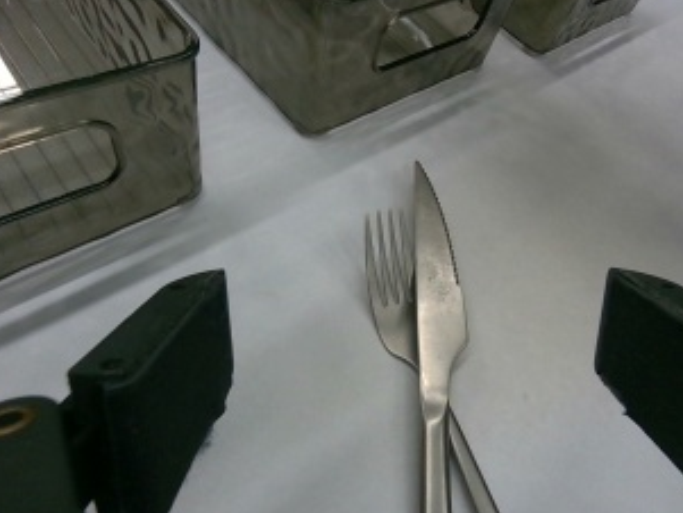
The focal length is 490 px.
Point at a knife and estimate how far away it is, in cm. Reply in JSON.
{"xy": [441, 316], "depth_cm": 20.5}
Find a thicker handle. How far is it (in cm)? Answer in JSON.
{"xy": [434, 436], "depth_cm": 18.2}
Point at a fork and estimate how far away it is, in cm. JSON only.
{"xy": [389, 266], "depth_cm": 22.2}
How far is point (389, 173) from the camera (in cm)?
25.4
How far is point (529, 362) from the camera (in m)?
0.214
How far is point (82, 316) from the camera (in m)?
0.180
